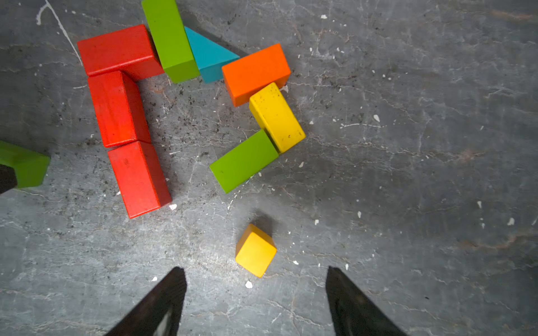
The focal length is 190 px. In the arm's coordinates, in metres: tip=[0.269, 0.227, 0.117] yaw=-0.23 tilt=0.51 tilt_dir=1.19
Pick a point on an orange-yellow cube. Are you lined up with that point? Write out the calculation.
Orange-yellow cube: at (255, 251)
Going straight down, the gripper lands at: (254, 229)
Offset right in the image ≈ 0.001 m
Offset up in the image ≈ -0.017 m
Image right, in the arm's axes = (cos(yaw), sin(yaw)) = (cos(-0.23), sin(-0.23)) = (0.974, -0.228)
Image up, in the arm's axes = (-sin(yaw), cos(yaw)) = (0.228, 0.974)
Move = offset right × image right + offset up × image up = 0.001 × (0.974, -0.228) + (-0.017) × (0.228, 0.974) = (-0.003, -0.017) m
Target = tip + move = (0.269, 0.227) + (-0.003, -0.017) = (0.266, 0.210) m
Distance to move = √((-0.003)² + (-0.017)²) = 0.017 m
Lined up (within 0.02 m)? 0.017 < 0.02, so yes
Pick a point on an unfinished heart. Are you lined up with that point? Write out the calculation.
Unfinished heart: at (117, 109)
Going straight down, the gripper lands at: (254, 229)
Offset right in the image ≈ -0.122 m
Offset up in the image ≈ 0.101 m
Image right, in the arm's axes = (cos(yaw), sin(yaw)) = (cos(-0.23), sin(-0.23)) = (0.974, -0.228)
Image up, in the arm's axes = (-sin(yaw), cos(yaw)) = (0.228, 0.974)
Move = offset right × image right + offset up × image up = -0.122 × (0.974, -0.228) + 0.101 × (0.228, 0.974) = (-0.096, 0.126) m
Target = tip + move = (0.269, 0.227) + (-0.096, 0.126) = (0.173, 0.353) m
Distance to move = √((-0.096)² + 0.126²) = 0.158 m
Lined up (within 0.02 m)? 0.158 ≥ 0.02, so no
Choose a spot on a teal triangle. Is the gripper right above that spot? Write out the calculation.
Teal triangle: at (208, 56)
Going straight down, the gripper lands at: (254, 229)
Offset right in the image ≈ -0.044 m
Offset up in the image ≈ 0.148 m
Image right, in the arm's axes = (cos(yaw), sin(yaw)) = (cos(-0.23), sin(-0.23)) = (0.974, -0.228)
Image up, in the arm's axes = (-sin(yaw), cos(yaw)) = (0.228, 0.974)
Move = offset right × image right + offset up × image up = -0.044 × (0.974, -0.228) + 0.148 × (0.228, 0.974) = (-0.009, 0.154) m
Target = tip + move = (0.269, 0.227) + (-0.009, 0.154) = (0.260, 0.381) m
Distance to move = √((-0.009)² + 0.154²) = 0.154 m
Lined up (within 0.02 m)? 0.154 ≥ 0.02, so no
